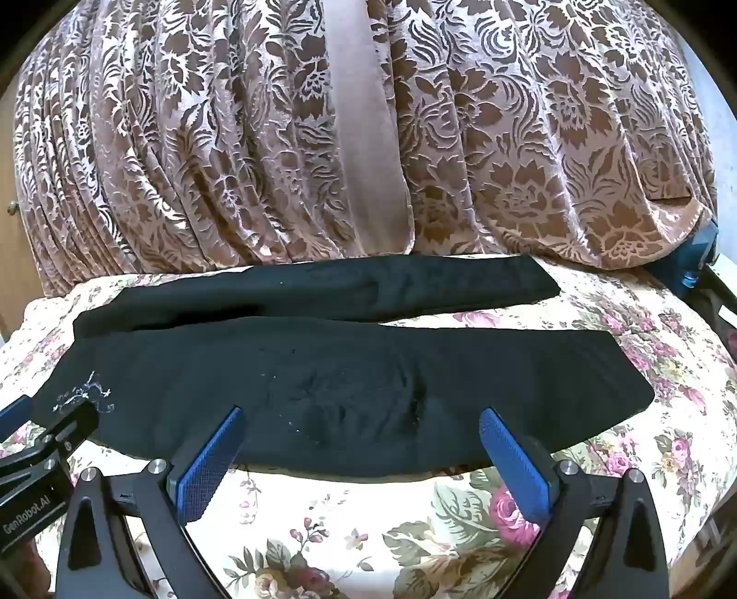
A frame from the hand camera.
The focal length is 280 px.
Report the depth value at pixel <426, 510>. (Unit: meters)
0.158 meters

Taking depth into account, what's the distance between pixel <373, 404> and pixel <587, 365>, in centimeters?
25.4 centimeters

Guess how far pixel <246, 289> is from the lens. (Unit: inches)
13.5 inches

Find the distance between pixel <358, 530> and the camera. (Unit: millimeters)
147 millimeters

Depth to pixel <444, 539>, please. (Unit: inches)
5.4 inches

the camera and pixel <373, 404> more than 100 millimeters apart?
yep

